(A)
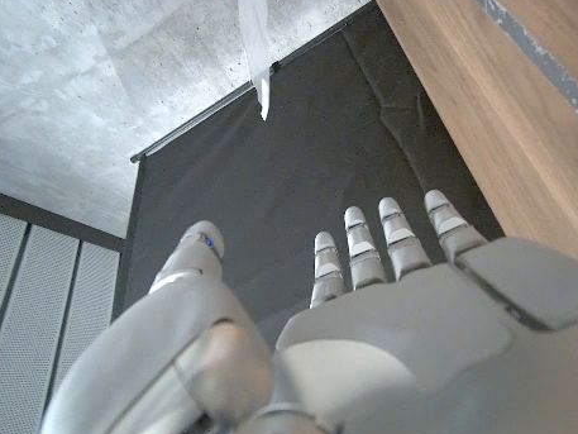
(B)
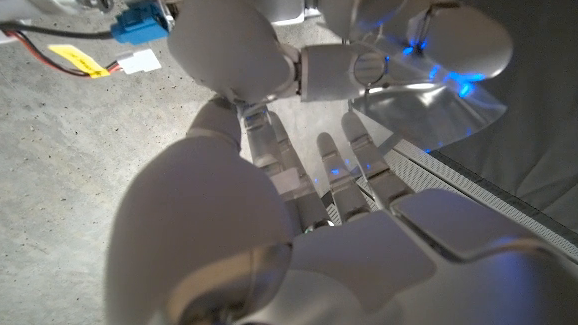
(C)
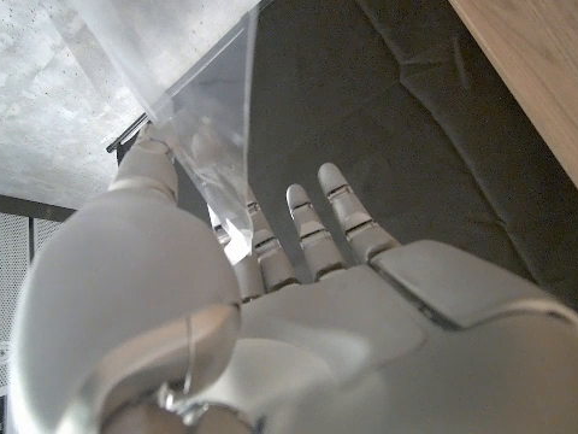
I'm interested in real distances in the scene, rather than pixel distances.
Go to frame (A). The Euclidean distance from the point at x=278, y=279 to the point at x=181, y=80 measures 76 cm.
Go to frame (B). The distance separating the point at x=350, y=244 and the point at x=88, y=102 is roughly 76 cm.
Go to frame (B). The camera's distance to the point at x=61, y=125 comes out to 57 cm.
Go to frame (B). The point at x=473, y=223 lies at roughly 6 cm from the camera.
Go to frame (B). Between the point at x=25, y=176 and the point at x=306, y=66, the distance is 83 cm.
